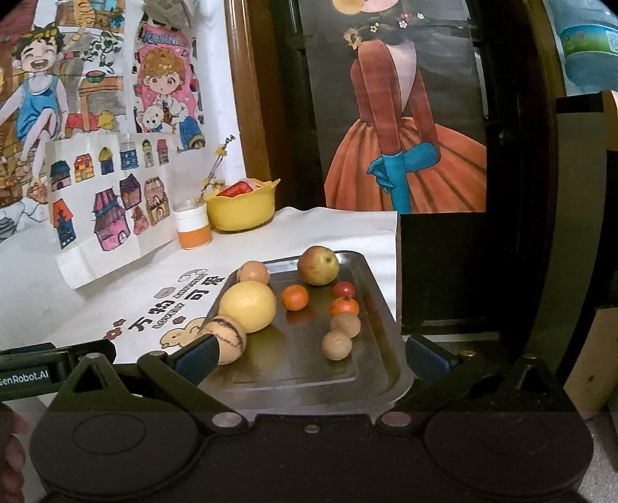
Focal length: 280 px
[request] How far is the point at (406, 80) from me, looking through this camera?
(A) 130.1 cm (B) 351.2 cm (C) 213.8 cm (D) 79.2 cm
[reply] D
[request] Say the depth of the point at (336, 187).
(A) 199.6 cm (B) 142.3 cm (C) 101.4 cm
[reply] C
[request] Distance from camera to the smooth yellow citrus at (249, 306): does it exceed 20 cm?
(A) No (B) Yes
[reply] B
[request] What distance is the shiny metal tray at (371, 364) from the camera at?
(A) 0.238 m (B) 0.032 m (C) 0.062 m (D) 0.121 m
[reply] A
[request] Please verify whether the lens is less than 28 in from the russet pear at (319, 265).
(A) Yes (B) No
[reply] A
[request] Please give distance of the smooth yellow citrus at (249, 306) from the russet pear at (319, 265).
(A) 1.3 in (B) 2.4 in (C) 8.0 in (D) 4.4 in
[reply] D
